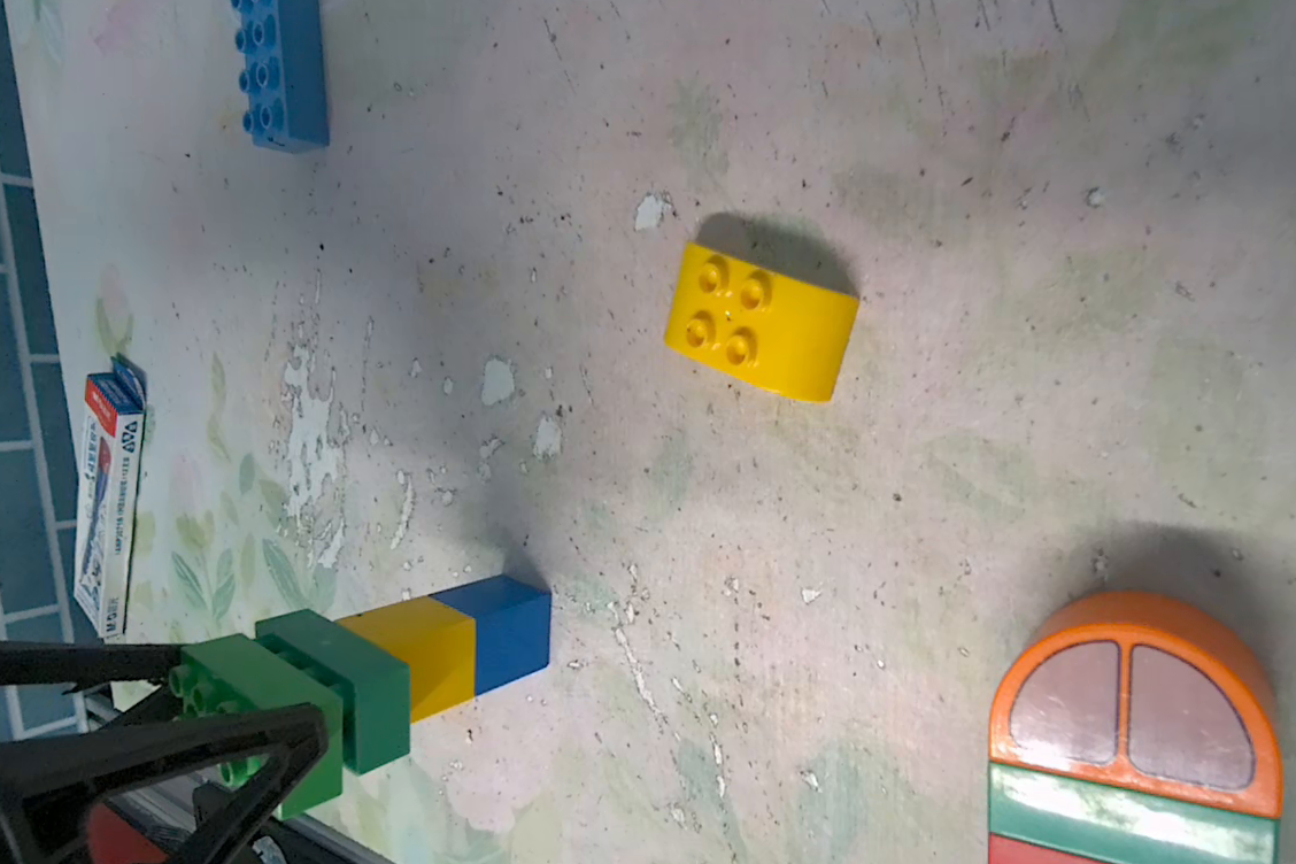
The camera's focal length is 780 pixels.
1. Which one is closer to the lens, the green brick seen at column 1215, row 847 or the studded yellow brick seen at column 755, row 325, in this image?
The green brick is in front.
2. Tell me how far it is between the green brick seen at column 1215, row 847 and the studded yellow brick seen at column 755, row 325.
Estimated: 16.9 centimetres.
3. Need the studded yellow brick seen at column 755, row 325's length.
close to 5.6 centimetres
